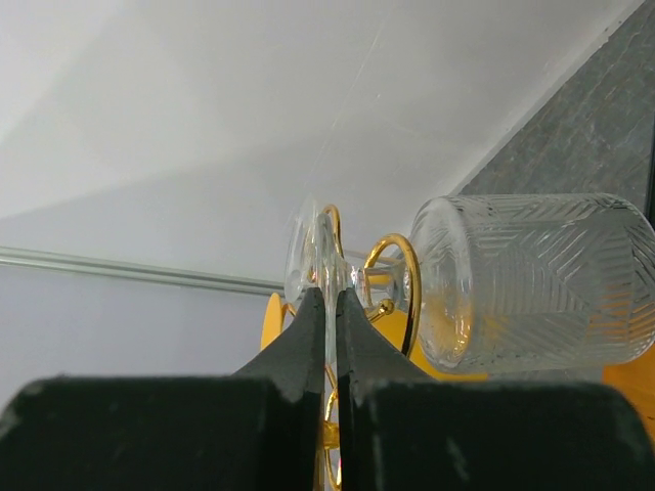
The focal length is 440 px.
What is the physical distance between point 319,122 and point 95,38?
0.969 ft

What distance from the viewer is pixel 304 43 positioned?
1.752 feet

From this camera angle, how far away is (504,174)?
62.5 centimetres

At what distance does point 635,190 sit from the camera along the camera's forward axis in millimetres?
430

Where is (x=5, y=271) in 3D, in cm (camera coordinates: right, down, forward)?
(-65.3, 5.3, 90.6)

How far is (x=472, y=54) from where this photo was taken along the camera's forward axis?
0.546 metres

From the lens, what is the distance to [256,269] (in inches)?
40.27

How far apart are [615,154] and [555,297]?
414 mm

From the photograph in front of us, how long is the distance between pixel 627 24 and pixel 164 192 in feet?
2.293

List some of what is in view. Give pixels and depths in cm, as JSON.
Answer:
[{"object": "patterned bowl", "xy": [540, 281], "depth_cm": 13.5}]

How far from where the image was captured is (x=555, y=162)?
0.536 metres

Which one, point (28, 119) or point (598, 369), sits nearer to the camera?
point (598, 369)

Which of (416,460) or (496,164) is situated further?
(496,164)

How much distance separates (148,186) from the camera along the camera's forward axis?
763 millimetres

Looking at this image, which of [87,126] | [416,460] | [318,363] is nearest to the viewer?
[416,460]

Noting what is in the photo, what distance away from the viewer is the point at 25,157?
0.694m

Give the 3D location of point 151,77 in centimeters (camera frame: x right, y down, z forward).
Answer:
(-22.5, -21.7, 57.3)

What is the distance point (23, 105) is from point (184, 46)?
258 millimetres
